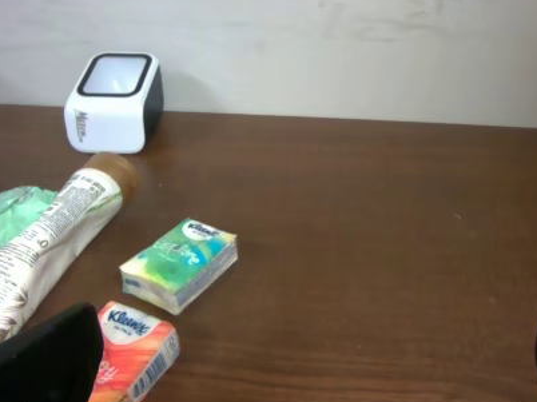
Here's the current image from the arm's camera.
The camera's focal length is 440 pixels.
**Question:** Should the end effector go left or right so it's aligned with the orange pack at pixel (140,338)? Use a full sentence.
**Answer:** For alignment with the orange pack at pixel (140,338), the direction of travel is left.

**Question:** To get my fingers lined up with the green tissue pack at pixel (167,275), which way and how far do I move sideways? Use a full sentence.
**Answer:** To line the gripper up with the green tissue pack at pixel (167,275), it needs to move 10.4 centimetres to the left.

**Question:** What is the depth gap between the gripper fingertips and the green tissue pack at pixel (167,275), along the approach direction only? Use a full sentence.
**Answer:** Only counting the approach direction, the green tissue pack at pixel (167,275) is forward of the fingertip plane by 17.3 centimetres.

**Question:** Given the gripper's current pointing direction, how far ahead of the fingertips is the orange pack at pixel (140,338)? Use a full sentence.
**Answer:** In the pointing direction, the distance still to close between the jaws and the orange pack at pixel (140,338) is 12.4 centimetres.

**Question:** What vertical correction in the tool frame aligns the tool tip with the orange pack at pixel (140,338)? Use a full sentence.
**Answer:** For the arm to point straight at the orange pack at pixel (140,338), its up/down shift in the gripper's own frame is 13.2 centimetres down.

